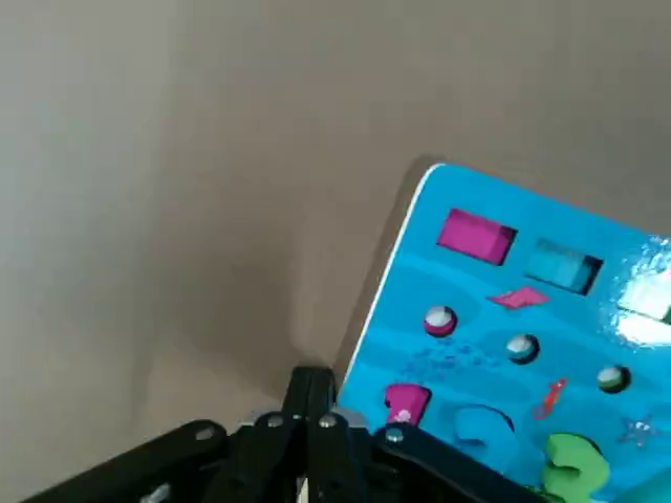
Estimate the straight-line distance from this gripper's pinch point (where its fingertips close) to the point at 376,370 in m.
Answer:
0.025

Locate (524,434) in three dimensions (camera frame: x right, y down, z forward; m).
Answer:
(0.076, 0.071, 0.163)

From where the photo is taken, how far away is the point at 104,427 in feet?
0.561

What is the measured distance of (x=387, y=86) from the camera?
0.455 feet

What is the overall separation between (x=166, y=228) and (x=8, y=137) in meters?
0.063

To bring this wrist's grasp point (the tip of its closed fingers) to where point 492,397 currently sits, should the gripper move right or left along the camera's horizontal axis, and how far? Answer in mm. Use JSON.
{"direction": "right", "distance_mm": 69}

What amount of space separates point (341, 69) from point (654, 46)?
104 mm

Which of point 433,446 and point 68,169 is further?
point 68,169

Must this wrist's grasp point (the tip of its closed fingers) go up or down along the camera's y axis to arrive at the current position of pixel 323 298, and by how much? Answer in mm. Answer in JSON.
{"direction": "up", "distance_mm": 35}

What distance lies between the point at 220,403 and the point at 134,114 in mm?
116

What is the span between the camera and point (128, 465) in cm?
9.1

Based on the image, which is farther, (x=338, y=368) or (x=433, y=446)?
(x=338, y=368)

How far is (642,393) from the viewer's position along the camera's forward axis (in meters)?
0.158

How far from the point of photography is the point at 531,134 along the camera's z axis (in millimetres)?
141

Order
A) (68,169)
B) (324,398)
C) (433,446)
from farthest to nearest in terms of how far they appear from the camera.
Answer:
(68,169) > (324,398) > (433,446)

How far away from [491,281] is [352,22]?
102mm

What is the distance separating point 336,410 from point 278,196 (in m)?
0.076

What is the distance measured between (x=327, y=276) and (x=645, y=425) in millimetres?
141

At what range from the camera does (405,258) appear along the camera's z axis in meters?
0.148

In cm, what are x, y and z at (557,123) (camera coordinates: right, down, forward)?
(7.6, -4.7, 14.0)

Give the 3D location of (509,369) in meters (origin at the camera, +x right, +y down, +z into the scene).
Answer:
(0.066, 0.043, 0.156)

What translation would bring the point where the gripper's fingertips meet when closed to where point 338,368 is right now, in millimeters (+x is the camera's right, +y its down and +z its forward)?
(9, -6, 7)

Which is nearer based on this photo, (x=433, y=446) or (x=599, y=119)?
(x=433, y=446)

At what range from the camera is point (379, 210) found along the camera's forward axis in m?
0.148

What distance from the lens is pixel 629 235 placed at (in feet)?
0.472

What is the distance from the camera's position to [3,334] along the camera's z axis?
162mm

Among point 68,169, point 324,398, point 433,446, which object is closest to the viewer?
point 433,446
